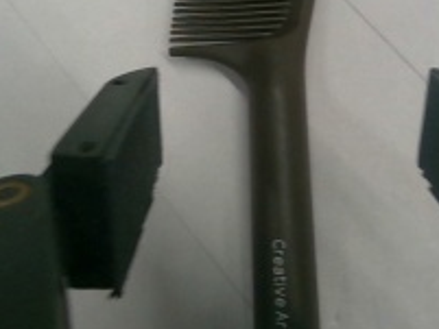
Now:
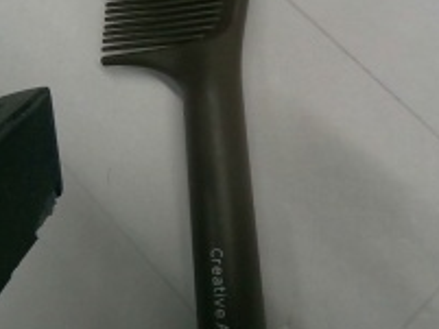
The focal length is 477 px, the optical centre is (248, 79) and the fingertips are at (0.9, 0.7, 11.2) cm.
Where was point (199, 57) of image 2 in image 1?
[266, 54]
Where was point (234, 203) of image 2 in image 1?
[295, 197]
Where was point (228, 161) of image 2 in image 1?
[291, 156]
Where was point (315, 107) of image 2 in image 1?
[373, 112]
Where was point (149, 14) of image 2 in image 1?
[218, 9]
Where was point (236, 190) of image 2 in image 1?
[297, 185]
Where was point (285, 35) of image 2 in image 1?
[346, 40]
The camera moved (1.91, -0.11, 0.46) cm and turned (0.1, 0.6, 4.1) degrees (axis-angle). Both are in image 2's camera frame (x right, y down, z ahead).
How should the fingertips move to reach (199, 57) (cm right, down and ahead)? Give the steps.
Same point in image 1: (266, 54)
Lens distortion: small
With the camera's turn undone = (266, 54) rotated by (-0.1, -0.6, -4.1) degrees = (259, 54)
Disparity in x = 259 - 199 = 60 px
Pixels from centre = 259 - 248 = 11 px
Depth = (focal length × move right - pixels from centre × move ahead) / disparity = (477 × 1.91 - 11 × 0.46) / 60 = (911.07 - 5.06) / 60 = 906.01 / 60 = 15.1 cm
Right of the camera = (x - centre x) × depth / focal length = (199 - 248) × 15.1 / 477 = -1.6 cm
Down from the camera = (y - centre y) × depth / focal length = (57 - 79) × 15.1 / 477 = -0.7 cm
From the fingertips = (right, down, depth) - fingertips = (-1.6, -0.7, 15.1) - (0.9, 0.7, 11.2) = (-2.5, -1.4, 3.9) cm
Would the fingertips close on that exact spot? no
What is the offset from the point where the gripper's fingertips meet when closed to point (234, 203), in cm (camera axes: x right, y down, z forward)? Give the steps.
Same point in image 1: (295, 197)
Lens distortion: small
With the camera's turn undone = (295, 197) rotated by (-0.1, -0.6, -4.1) degrees = (298, 194)
Disparity in x = 298 - 234 = 64 px
Pixels from centre = 298 - 248 = 50 px
Depth = (focal length × move right - pixels from centre × move ahead) / disparity = (477 × 1.91 - 50 × 0.46) / 64 = (911.07 - 23) / 64 = 888.07 / 64 = 13.9 cm
Right of the camera = (x - centre x) × depth / focal length = (234 - 248) × 13.9 / 477 = -0.4 cm
Down from the camera = (y - centre y) × depth / focal length = (203 - 79) × 13.9 / 477 = 3.6 cm
From the fingertips = (right, down, depth) - fingertips = (-0.4, 3.6, 13.9) - (0.9, 0.7, 11.2) = (-1.3, 2.9, 2.7) cm
Would the fingertips close on that exact spot? no
